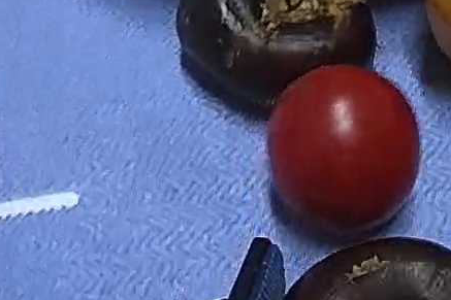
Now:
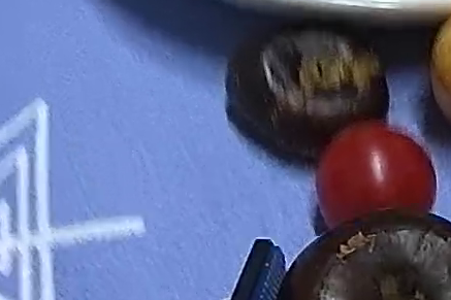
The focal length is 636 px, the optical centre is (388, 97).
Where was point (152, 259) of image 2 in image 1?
[81, 237]
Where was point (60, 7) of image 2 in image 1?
out of view
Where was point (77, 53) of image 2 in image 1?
[18, 3]
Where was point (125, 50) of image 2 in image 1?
out of view
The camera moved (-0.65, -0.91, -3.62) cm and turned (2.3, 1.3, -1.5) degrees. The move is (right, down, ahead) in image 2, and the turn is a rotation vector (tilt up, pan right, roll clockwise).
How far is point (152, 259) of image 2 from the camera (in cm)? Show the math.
Match in image 1: (81, 237)
Lens distortion: too large to triangulate
Estimated depth ≈ 16.0 cm
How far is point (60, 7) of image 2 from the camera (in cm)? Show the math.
Match in image 1: out of view, so can't triangulate
Estimated depth ≈ 21.1 cm
